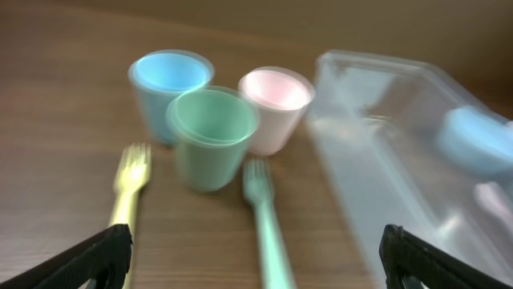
What would it take, sideways and vertically, for the arm to point at the blue cup at pixel (171, 72) (metres)? Number only. Use signs: + is right and up.
-0.099, 0.014
Distance the end effector must still advance to draw even with the blue cup at pixel (171, 72) (metres)? Number only.
0.239
How big is the sideways gap from the hand to the fork at pixel (132, 176), and which way (metres)? Number only. Count right as positive.
-0.125
